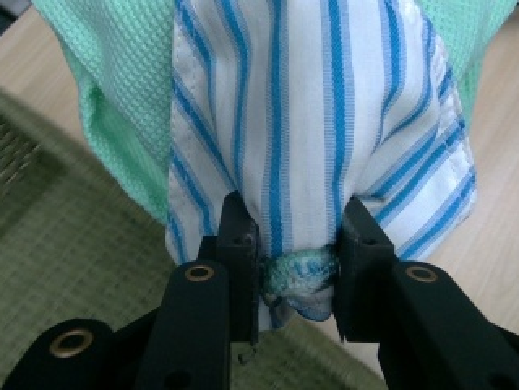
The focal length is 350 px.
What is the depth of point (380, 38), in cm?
7.5
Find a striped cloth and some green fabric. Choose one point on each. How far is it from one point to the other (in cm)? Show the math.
Striped cloth: at (318, 121), depth ≈ 7.5 cm
Green fabric: at (115, 31), depth ≈ 9.4 cm
Gap across the image ≈ 5.8 cm
Depth gap = 9.4 - 7.5 = 1.9 cm
Straight-line distance = √(gap across the image² + depth gap²) = √(5.8² + 1.9²) = 6.1 cm
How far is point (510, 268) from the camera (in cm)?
28.6
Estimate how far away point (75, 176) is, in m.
0.32
